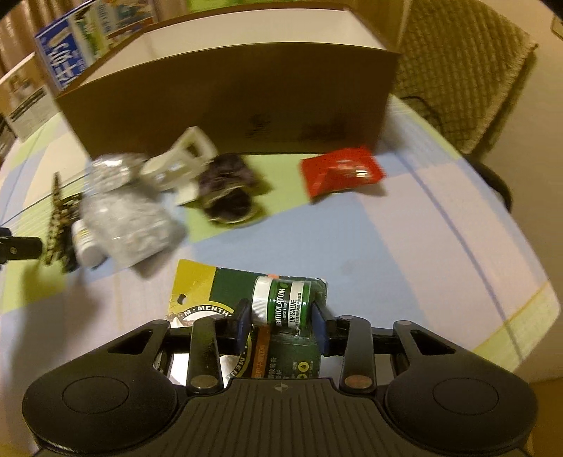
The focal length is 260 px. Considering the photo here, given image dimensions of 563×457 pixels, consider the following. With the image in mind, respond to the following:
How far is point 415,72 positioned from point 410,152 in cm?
63.9

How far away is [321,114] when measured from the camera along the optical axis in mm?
211

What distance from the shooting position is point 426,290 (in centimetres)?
17.9

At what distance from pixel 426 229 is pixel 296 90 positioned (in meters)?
0.16

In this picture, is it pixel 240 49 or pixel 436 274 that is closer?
pixel 240 49

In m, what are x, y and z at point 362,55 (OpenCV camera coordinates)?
(0.061, -0.143, 0.155)

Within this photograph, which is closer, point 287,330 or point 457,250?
point 287,330

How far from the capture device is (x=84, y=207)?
0.20 m

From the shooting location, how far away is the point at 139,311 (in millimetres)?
182

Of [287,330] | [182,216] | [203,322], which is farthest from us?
[182,216]

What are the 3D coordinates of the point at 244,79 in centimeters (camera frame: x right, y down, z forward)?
(-3.1, -13.3, 18.2)

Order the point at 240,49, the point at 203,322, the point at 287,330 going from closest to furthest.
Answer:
the point at 203,322
the point at 287,330
the point at 240,49

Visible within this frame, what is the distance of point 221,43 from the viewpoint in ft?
1.09

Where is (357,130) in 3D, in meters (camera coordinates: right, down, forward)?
(0.071, -0.106, 0.223)

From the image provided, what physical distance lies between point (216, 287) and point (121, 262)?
8.9 centimetres

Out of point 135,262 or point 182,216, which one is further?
point 182,216

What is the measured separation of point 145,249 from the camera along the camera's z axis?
0.615 feet

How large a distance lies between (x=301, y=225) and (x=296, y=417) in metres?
0.18

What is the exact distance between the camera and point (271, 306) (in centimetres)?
13.4

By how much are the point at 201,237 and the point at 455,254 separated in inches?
8.62

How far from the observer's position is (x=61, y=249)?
19.1cm

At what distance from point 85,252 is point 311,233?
0.20 m

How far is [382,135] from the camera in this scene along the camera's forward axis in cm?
27.0
